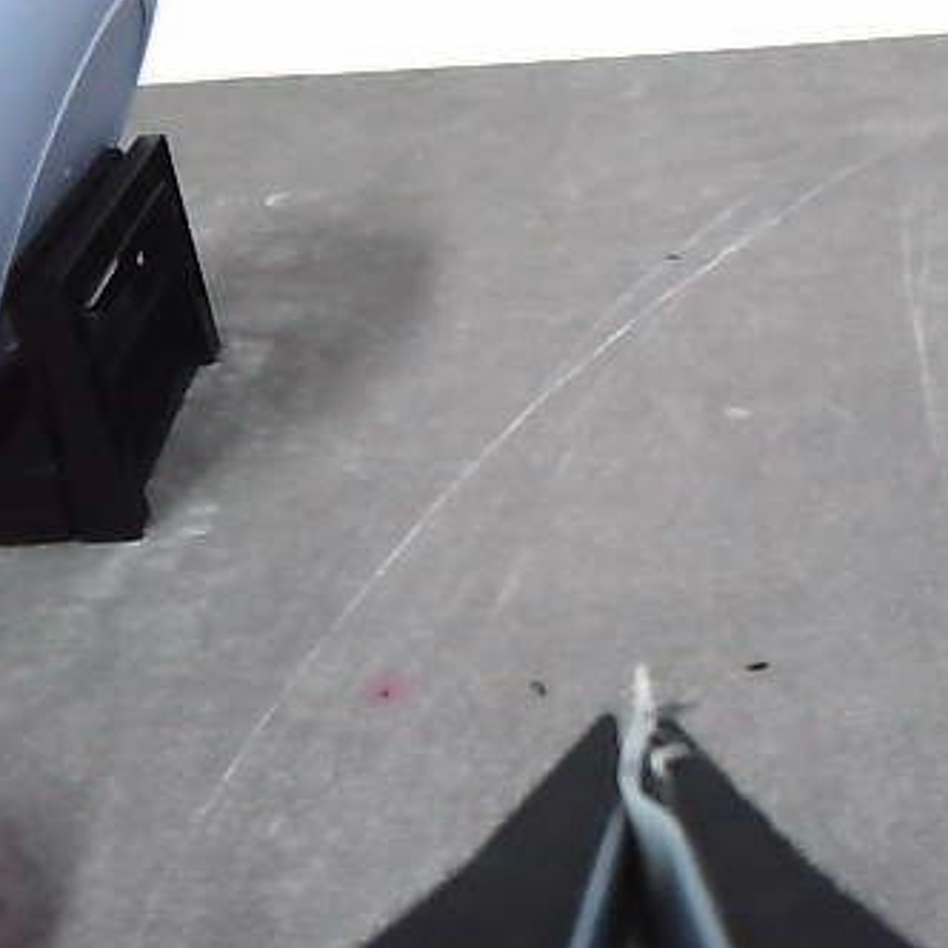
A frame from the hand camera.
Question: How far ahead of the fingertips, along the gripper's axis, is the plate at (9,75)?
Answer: 18.1cm

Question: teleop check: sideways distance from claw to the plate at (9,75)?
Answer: left: 13.6cm

